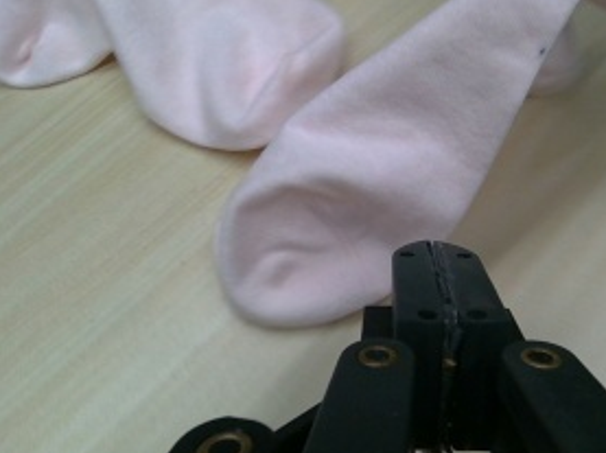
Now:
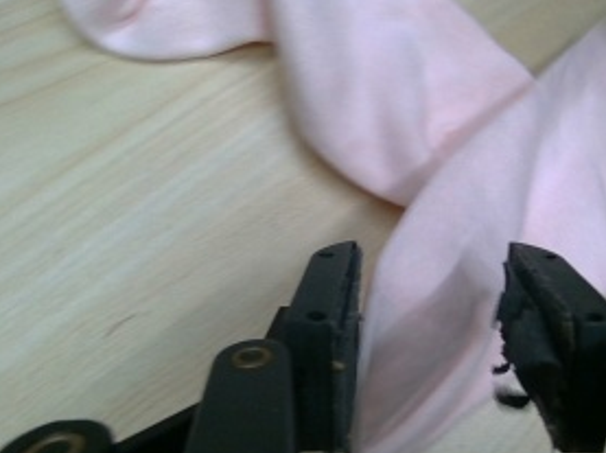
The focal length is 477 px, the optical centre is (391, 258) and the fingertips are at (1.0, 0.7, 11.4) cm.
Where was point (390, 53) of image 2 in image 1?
[207, 36]
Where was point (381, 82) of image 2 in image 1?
[201, 58]
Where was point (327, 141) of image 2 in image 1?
[154, 110]
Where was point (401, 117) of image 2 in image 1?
[213, 80]
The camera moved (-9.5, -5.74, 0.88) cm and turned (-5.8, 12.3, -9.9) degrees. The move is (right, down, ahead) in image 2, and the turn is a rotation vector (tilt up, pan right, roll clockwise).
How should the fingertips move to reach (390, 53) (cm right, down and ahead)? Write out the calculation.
Match in image 1: (207, 36)
Lens distortion: small
With the camera's turn undone = (207, 36) rotated by (5.8, -12.3, 9.9) degrees = (116, -99)
Shift in x = 116 - 390 = -274 px
Pixels from centre = 116 - 391 = -275 px
Depth = (focal length * move right - pixels from centre * move ahead) / shift = (477 * (-9.5) - (-275) * 0.88) / (-274) = (-4531.5 - (-242)) / (-274) = -4289.5 / (-274) = 15.7 cm
Right of the camera = (x - centre x) * depth / focal length = (390 - 391) * 15.7 / 477 = 0.0 cm
Down from the camera = (y - centre y) * depth / focal length = (53 - 258) * 15.7 / 477 = -6.7 cm
From the fingertips = (right, down, depth) - fingertips = (0.0, -6.7, 15.7) - (1.0, 0.7, 11.4) = (-1.0, -7.4, 4.3) cm
Would the fingertips close on that exact spot? no
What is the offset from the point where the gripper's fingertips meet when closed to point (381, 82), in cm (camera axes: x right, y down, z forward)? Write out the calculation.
Match in image 1: (201, 58)
Lens distortion: small
With the camera's turn undone = (201, 58) rotated by (5.8, -12.3, 9.9) degrees = (105, -75)
Shift in x = 105 - 381 = -276 px
Pixels from centre = 105 - 391 = -286 px
Depth = (focal length * move right - pixels from centre * move ahead) / shift = (477 * (-9.5) - (-286) * 0.88) / (-276) = (-4531.5 - (-251.68)) / (-276) = -4279.82 / (-276) = 15.5 cm
Right of the camera = (x - centre x) * depth / focal length = (381 - 391) * 15.5 / 477 = -0.3 cm
Down from the camera = (y - centre y) * depth / focal length = (82 - 258) * 15.5 / 477 = -5.7 cm
From the fingertips = (right, down, depth) - fingertips = (-0.3, -5.7, 15.5) - (1.0, 0.7, 11.4) = (-1.3, -6.4, 4.1) cm
Would the fingertips close on that exact spot? no
